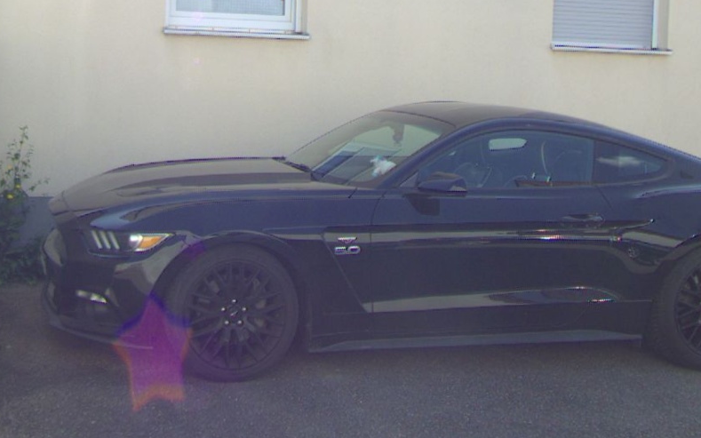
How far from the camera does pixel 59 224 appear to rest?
6311 mm

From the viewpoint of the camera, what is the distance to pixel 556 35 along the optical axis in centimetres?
772

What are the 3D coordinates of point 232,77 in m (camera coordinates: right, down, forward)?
(-0.92, -1.05, 6.69)

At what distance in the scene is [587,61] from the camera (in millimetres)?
7900

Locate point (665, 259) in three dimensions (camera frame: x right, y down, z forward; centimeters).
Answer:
(168, 19, 523)

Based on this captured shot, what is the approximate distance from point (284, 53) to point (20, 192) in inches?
89.9

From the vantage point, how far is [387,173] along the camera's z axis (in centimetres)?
463

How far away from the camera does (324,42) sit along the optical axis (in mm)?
6927

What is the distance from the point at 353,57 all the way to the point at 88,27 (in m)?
2.13

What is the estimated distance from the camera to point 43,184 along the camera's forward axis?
6296 millimetres

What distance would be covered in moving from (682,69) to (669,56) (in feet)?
0.60

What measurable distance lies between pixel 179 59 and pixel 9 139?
140 cm

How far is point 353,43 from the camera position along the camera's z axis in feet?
23.0

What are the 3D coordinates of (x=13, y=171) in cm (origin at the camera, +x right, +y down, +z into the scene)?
(-248, -31, 617)

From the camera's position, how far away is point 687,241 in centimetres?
528

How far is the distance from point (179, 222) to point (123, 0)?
2.78 m

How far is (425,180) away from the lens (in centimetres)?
456

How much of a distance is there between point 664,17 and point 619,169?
11.7ft
